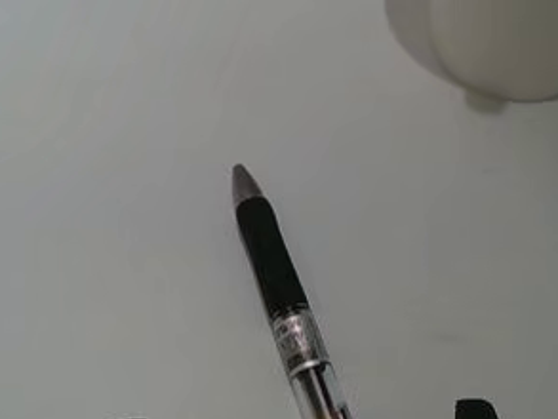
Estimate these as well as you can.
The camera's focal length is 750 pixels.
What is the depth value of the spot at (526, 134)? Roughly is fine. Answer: 257 millimeters
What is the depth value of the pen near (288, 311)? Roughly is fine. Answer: 211 millimeters
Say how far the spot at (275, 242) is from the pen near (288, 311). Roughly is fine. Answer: 22 millimeters
